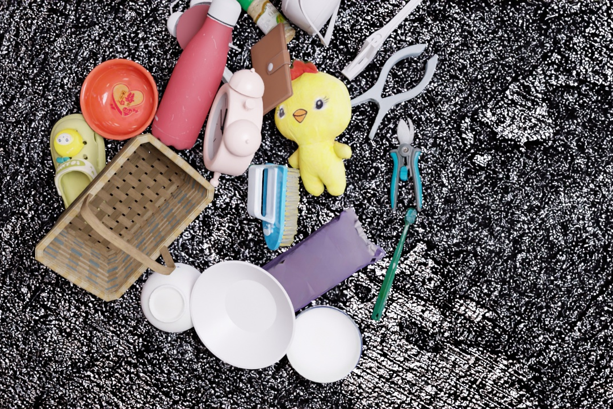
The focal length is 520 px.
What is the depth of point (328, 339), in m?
0.792
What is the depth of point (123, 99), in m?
0.834
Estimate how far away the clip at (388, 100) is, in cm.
82.0
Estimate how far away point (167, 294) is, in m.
0.816
